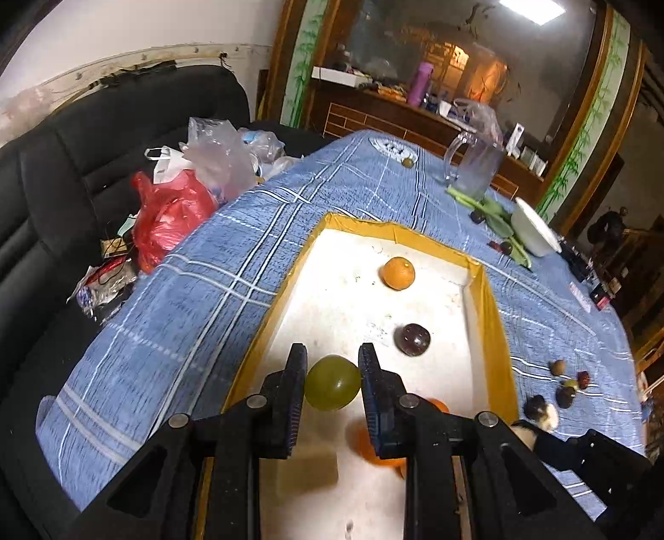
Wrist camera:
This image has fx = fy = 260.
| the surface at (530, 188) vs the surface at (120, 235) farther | The surface at (530, 188). |
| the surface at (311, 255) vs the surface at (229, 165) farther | The surface at (229, 165). |
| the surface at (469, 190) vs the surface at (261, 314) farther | The surface at (469, 190). |
